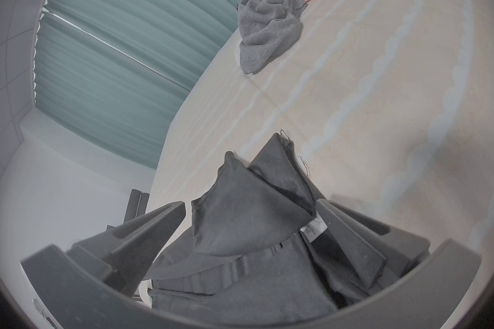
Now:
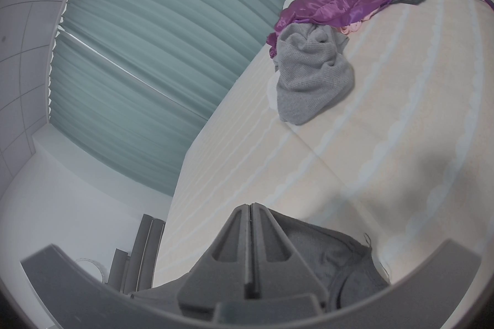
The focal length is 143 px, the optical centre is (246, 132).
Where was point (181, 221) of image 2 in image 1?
[163, 179]
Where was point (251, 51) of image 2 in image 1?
[234, 22]
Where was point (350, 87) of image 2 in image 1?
[296, 39]
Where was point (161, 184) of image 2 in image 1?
[147, 158]
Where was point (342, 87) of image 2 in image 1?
[284, 36]
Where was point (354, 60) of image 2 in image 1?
[306, 19]
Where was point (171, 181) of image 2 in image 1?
[158, 155]
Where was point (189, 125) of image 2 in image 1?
[172, 97]
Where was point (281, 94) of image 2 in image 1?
[242, 50]
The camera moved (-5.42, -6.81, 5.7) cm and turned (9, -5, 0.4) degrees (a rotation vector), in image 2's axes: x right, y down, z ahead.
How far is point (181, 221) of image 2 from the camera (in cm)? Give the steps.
Match in image 1: (163, 179)
Lens distortion: too large to triangulate
Depth by eye ≈ 52.0 cm
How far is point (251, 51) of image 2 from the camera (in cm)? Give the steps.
Match in image 1: (234, 22)
Lens distortion: too large to triangulate
Depth by eye ≈ 129.7 cm
